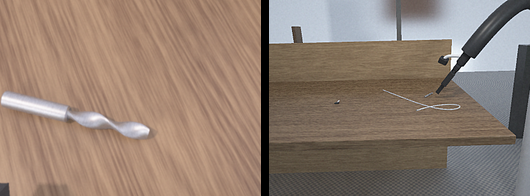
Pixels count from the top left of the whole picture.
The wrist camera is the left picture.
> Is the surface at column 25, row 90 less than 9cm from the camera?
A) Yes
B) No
B)
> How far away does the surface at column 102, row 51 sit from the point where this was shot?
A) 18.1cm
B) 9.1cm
A)
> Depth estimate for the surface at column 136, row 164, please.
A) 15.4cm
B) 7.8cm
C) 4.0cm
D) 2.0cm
A)
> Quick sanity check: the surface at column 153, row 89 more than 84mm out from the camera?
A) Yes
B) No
A)
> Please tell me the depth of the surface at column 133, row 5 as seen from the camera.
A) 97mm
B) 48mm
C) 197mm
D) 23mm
C)
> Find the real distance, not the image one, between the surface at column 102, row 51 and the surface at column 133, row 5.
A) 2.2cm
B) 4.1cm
B)
